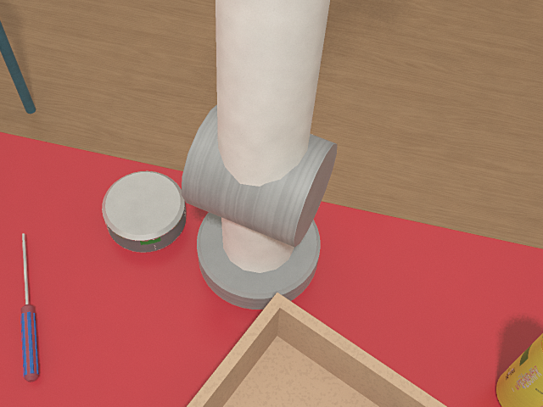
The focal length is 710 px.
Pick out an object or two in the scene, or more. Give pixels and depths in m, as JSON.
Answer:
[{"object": "can", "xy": [144, 211], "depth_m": 0.738}, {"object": "screwdriver", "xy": [28, 330], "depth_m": 0.691}]

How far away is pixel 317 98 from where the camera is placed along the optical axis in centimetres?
207.3

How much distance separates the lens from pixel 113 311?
0.72 meters

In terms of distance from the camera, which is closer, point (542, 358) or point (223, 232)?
point (542, 358)

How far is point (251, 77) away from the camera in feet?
1.55

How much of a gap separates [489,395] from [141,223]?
0.39 metres

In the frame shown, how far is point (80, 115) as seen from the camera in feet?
6.60

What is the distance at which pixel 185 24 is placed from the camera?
221.1 cm

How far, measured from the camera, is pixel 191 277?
29.09 inches

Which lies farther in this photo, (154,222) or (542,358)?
(154,222)

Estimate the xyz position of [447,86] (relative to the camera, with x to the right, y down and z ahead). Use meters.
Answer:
(0.533, -0.353, 2.115)

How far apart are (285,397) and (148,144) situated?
1387mm

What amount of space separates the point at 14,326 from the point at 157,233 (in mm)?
164

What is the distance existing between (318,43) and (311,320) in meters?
0.27

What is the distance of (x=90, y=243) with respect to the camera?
75.6cm

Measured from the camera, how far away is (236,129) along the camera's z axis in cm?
52.4

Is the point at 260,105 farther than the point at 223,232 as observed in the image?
No

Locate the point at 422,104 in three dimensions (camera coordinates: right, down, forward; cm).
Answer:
(44.9, -29.3, 207.5)
